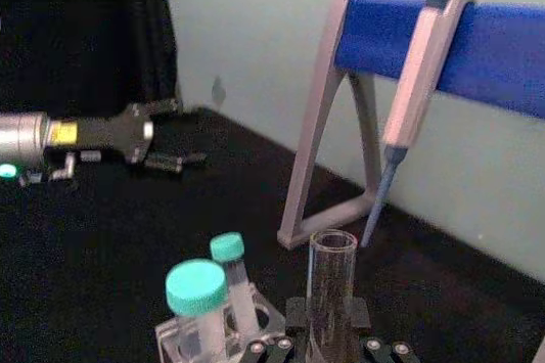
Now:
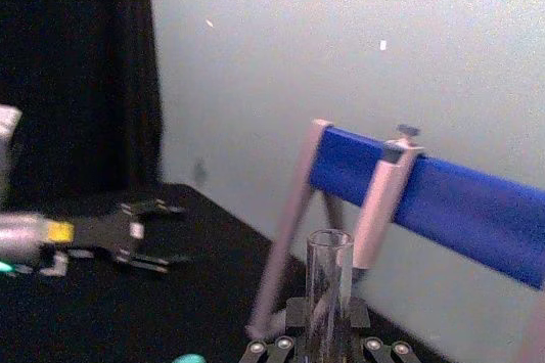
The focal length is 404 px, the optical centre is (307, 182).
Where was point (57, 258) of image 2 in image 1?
[68, 161]
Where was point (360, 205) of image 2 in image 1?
[397, 76]
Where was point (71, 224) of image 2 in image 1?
[74, 124]
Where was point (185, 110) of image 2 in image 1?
[196, 25]
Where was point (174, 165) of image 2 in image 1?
[191, 88]
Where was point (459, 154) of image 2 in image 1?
hidden
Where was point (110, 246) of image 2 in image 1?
[121, 147]
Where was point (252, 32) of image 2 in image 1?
out of view
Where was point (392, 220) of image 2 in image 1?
[435, 87]
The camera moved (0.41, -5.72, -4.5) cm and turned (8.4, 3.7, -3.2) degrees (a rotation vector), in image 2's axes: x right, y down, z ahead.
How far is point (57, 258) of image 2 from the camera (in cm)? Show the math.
Same point in image 1: (68, 161)
Lens distortion: small
Corrected for the turn = (68, 161) rotated by (-8.4, -3.7, 3.2) degrees = (31, 206)
Disparity in y = 206 - 258 = -52 px
Pixels from centre = 206 - 182 = 24 px
Depth = (focal length · move down - pixels from centre · move ahead) / disparity = (404 · (-5.72) - 24 · (-4.5)) / (-52) = (-2310.88 - (-108)) / (-52) = -2202.88 / (-52) = 42.4 cm
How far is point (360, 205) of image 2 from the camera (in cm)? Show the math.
Same point in image 1: (397, 76)
Lens distortion: small
Corrected for the turn = (397, 76) rotated by (-8.4, -3.7, 3.2) degrees = (372, 143)
Disparity in y = 143 - 205 = -62 px
Pixels from centre = 143 - 182 = -39 px
Depth = (focal length · move down - pixels from centre · move ahead) / disparity = (404 · (-5.72) - (-39) · (-4.5)) / (-62) = (-2310.88 - 175.5) / (-62) = -2486.38 / (-62) = 40.1 cm
